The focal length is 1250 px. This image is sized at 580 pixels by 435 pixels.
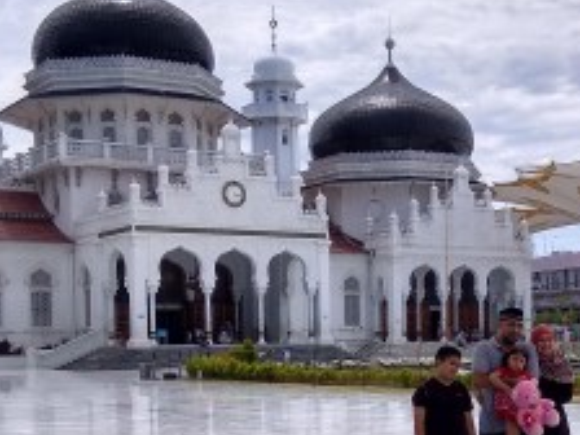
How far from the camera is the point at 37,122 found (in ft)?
166

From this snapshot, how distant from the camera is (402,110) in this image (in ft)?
180

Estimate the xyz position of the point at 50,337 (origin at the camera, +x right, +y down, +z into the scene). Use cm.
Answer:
(-864, 437, 4557)

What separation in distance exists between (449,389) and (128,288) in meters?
37.3

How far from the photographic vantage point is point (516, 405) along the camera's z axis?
7125 mm

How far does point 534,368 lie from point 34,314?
3981 centimetres

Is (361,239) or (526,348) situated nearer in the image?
(526,348)

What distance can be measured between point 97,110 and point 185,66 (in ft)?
12.3

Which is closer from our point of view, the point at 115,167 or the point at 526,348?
the point at 526,348

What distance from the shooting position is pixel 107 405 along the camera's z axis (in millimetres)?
21412

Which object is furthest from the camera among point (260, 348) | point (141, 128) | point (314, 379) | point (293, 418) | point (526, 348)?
point (141, 128)

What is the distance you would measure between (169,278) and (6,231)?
254 inches

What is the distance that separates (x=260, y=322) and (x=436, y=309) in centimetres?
987

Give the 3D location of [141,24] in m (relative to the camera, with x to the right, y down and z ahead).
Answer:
(-5.59, -7.24, 48.39)

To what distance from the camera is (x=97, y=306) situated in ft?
148

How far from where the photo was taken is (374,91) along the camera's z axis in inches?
2198

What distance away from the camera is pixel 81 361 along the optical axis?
39632mm

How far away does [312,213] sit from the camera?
48219mm

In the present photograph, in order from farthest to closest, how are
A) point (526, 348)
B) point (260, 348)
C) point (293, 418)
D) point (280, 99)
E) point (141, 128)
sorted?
point (280, 99) > point (141, 128) > point (260, 348) > point (293, 418) > point (526, 348)

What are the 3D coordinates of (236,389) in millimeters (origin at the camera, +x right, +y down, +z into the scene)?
(-1114, 3615, 26166)

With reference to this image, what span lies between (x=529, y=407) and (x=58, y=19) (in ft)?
144

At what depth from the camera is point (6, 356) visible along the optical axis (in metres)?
42.6

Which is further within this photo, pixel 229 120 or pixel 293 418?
pixel 229 120
